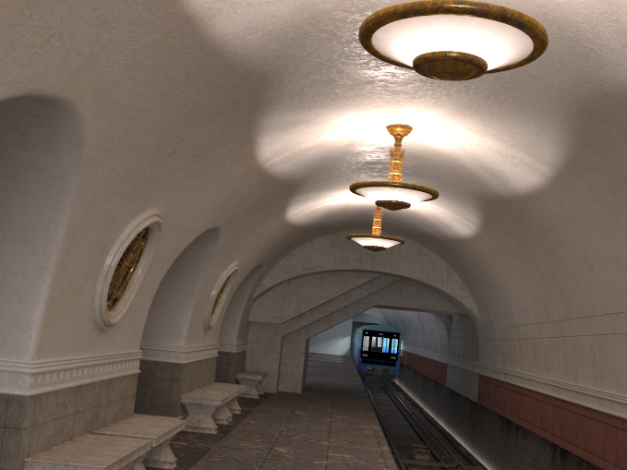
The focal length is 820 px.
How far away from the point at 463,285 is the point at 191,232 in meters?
10.2

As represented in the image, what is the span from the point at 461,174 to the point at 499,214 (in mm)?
1167

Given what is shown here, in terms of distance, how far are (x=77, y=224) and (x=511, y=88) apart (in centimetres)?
383

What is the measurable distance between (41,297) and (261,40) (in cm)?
252

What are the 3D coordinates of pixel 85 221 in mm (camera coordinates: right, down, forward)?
(-1754, -107, 6322)

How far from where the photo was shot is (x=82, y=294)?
6.94m

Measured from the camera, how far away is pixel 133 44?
4920 millimetres

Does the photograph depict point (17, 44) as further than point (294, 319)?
No

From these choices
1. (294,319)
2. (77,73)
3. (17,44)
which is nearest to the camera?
(17,44)

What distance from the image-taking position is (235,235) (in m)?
12.1

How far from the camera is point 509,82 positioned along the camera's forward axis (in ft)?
23.1

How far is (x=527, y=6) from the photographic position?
554cm

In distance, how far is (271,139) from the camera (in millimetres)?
8742

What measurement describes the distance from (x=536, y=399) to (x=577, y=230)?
4968mm

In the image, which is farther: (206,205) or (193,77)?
(206,205)

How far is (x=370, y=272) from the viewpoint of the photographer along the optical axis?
1943cm

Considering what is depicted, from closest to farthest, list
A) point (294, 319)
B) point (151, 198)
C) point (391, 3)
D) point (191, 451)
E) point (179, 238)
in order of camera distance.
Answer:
point (391, 3) → point (151, 198) → point (179, 238) → point (191, 451) → point (294, 319)

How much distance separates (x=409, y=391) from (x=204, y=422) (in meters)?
26.9

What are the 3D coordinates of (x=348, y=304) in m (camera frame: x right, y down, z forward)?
(0.87, 1.71, 20.22)

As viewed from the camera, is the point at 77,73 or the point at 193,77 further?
the point at 193,77

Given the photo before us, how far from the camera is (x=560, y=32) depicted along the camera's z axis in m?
5.75

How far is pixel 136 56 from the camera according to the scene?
5.08 m

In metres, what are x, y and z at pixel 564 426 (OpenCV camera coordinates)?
(3.61, 2.75, 11.73)
